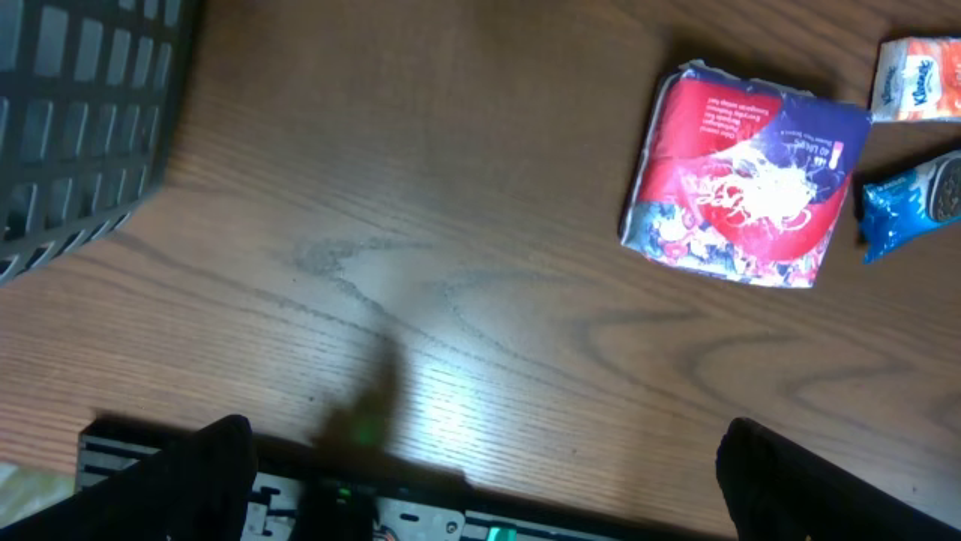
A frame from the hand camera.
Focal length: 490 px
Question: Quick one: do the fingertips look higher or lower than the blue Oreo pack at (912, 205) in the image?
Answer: lower

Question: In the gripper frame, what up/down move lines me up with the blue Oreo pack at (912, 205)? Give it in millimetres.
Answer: 38mm down

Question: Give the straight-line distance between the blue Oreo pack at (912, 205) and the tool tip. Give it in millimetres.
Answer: 409mm

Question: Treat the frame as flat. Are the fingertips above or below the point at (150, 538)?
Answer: above

